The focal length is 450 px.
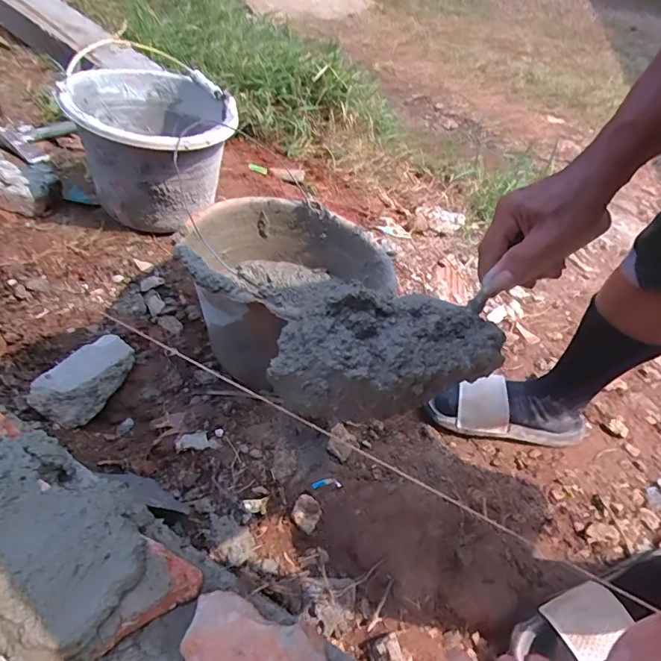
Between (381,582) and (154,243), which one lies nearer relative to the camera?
(381,582)

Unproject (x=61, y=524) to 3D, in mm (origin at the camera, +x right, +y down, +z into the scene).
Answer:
(-209, 151, 353)

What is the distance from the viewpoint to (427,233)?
1.06 meters

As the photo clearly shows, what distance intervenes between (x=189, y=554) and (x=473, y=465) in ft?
1.43

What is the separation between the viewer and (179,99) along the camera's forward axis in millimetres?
816

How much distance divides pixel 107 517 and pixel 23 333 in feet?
1.40

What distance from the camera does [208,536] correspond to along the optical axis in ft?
1.65

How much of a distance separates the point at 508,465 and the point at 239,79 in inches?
44.90

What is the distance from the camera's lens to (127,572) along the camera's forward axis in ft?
1.09

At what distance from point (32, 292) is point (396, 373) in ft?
2.01

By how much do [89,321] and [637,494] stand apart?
854mm

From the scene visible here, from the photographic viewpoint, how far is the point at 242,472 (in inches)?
22.34

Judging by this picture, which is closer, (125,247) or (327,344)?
(327,344)

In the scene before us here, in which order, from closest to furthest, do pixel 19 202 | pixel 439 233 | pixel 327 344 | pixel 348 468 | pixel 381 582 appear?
pixel 327 344 → pixel 381 582 → pixel 348 468 → pixel 19 202 → pixel 439 233

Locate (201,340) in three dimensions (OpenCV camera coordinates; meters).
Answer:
(-0.204, 0.016, 0.713)

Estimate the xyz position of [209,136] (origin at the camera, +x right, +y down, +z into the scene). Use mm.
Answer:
(-175, -279, 654)

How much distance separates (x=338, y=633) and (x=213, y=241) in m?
0.52

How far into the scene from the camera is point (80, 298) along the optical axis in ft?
2.27

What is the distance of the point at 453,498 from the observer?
0.61 meters

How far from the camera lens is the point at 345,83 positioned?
122.5 centimetres

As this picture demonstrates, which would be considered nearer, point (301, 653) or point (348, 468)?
point (301, 653)

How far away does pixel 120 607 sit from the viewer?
327 millimetres

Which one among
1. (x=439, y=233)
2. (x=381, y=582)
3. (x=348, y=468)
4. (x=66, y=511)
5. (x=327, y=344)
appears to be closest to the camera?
(x=327, y=344)
